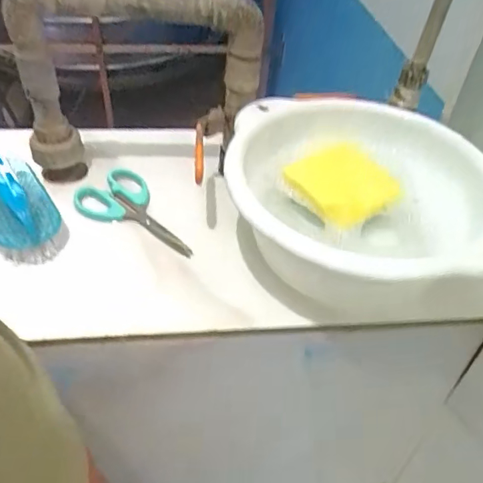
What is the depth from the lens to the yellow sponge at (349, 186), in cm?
39.7
